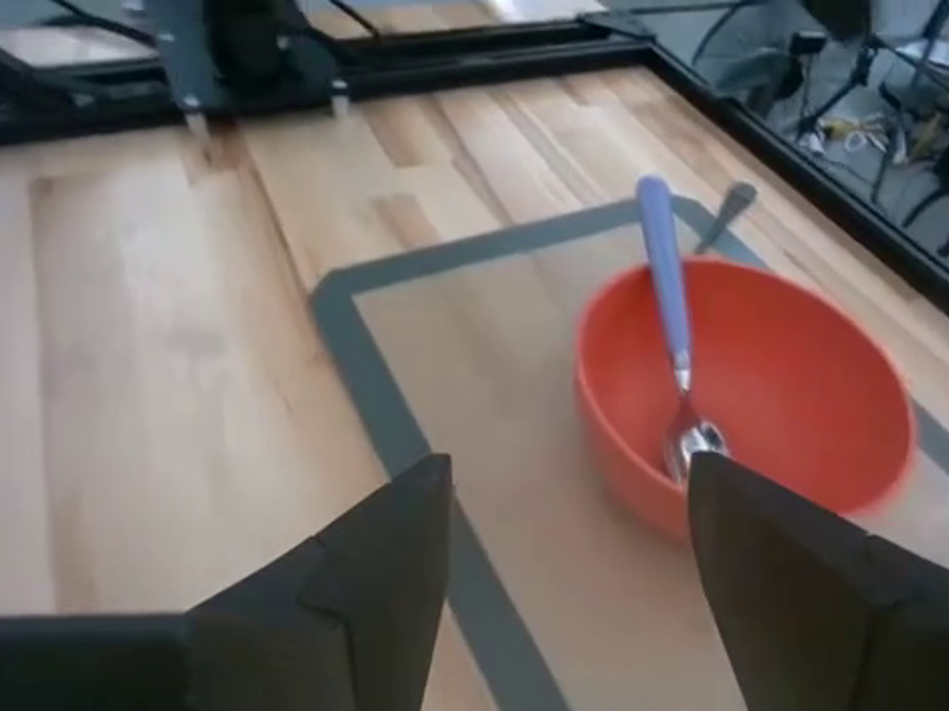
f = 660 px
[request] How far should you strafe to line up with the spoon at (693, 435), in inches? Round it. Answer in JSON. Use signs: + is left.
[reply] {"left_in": -3}
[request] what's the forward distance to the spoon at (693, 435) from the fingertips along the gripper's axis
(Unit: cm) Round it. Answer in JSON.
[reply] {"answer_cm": 20}
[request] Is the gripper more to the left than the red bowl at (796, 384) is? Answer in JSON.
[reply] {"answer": true}
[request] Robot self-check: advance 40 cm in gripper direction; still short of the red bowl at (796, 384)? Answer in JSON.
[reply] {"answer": false}
